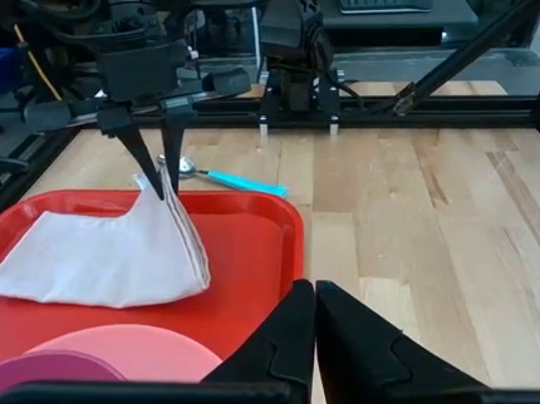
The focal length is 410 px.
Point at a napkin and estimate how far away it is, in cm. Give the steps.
Position in the image: (96, 262)
Opposite edges: (15, 297), (191, 223)
Span in the image = √((191 − 15)² + (297 − 223)²) = 191 px
Real span ≈ 18.5 cm
Depth = focal length × real span / span in the image = 410 × 18.5 / 191 = 39.7 cm
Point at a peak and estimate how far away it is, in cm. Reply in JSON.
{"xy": [165, 200], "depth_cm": 38.6}
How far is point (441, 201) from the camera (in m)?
0.481
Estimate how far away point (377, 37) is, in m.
0.837
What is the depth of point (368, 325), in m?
0.078
